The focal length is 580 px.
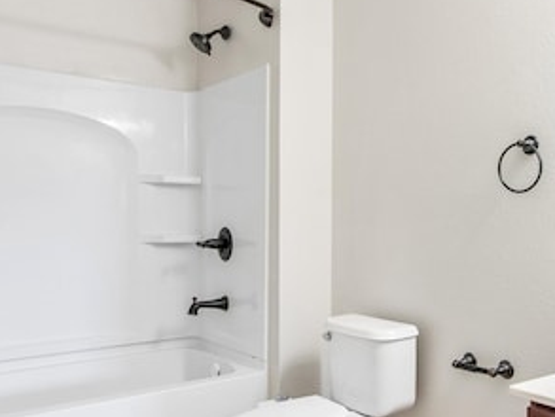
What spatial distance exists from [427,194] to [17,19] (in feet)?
7.21

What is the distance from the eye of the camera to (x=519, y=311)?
1.80 m

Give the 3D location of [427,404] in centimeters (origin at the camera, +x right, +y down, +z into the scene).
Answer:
(60, 78, 219)

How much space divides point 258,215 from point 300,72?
69 centimetres

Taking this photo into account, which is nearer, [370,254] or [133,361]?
[370,254]

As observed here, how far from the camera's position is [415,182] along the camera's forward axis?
226 centimetres

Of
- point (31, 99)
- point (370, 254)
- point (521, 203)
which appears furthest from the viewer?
point (31, 99)

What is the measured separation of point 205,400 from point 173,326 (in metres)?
0.87

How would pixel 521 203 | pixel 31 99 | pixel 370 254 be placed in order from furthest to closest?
pixel 31 99
pixel 370 254
pixel 521 203

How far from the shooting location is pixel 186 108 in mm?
3481

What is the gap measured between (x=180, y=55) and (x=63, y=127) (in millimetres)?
751

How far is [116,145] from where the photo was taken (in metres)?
3.37

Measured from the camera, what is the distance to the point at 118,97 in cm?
331

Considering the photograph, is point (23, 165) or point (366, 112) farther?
point (23, 165)

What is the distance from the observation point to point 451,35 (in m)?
2.10

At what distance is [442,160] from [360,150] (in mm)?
512

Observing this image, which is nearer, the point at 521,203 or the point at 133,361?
the point at 521,203

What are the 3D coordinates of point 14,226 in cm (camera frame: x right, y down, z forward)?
(-123, 9, 314)

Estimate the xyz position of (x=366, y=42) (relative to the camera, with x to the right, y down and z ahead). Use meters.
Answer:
(0.41, -0.74, 2.55)

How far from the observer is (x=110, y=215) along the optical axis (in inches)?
132

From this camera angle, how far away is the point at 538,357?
172 cm

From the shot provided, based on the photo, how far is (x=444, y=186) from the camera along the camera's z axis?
2.12m

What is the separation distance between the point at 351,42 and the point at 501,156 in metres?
1.06
